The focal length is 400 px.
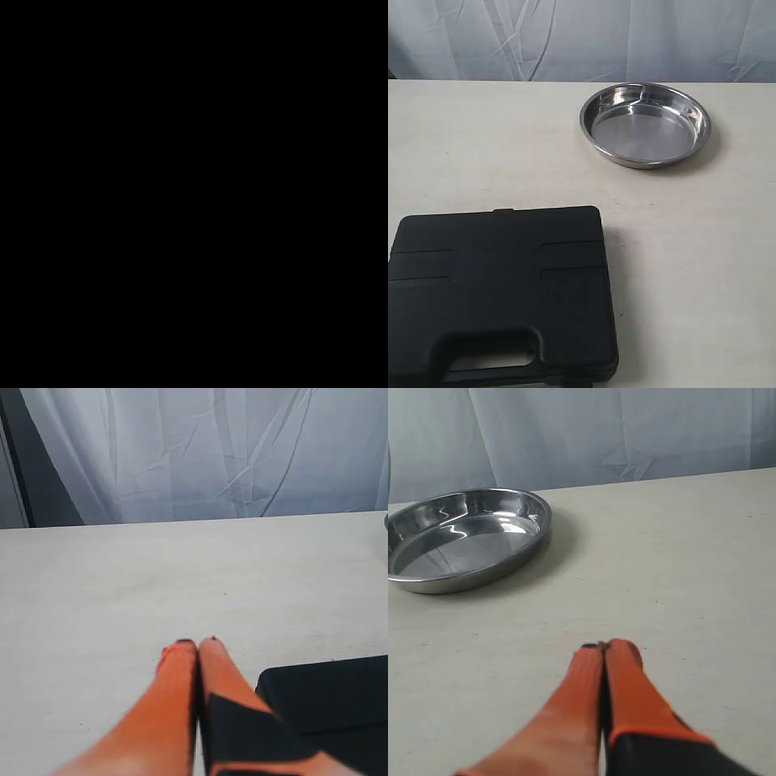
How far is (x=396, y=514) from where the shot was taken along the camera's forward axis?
1.800ft

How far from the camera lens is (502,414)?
2.212 feet

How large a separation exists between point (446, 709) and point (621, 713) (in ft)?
0.952

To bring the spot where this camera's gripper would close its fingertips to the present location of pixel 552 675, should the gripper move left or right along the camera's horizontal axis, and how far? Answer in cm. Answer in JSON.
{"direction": "left", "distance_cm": 3.2}

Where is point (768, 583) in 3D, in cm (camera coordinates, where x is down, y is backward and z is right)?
(0.1, -40.6, 19.4)

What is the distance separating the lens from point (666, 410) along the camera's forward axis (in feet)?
2.165

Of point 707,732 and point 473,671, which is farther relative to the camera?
point 473,671

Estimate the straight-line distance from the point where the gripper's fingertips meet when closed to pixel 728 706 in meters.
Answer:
0.218

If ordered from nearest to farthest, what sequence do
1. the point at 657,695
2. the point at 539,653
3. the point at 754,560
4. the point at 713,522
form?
the point at 657,695, the point at 539,653, the point at 754,560, the point at 713,522

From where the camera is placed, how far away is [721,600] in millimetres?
395

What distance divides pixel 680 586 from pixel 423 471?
1.816 ft

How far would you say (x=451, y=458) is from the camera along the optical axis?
28.70 inches

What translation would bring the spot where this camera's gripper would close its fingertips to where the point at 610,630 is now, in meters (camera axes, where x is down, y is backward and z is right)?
(0.019, -0.261, 0.021)

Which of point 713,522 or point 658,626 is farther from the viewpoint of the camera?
point 713,522

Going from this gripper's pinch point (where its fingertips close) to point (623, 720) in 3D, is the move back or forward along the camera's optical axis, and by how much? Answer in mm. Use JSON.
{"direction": "back", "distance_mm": 44}

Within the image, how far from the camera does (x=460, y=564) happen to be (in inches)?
20.22

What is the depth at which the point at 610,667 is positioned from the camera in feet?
0.325

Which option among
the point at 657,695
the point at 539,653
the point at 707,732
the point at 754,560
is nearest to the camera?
the point at 657,695

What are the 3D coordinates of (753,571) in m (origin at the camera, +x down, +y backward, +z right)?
(-0.011, -0.424, 0.187)

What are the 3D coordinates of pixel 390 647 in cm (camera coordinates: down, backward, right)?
(6.3, -40.6, -18.5)

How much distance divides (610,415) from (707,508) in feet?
0.814

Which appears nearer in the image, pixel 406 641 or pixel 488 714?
pixel 488 714

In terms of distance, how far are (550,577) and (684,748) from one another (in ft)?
1.319

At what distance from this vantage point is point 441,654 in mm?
388

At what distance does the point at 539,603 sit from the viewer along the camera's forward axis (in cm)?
42.8

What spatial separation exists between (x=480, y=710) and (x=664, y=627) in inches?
6.87

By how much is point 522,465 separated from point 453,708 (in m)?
0.499
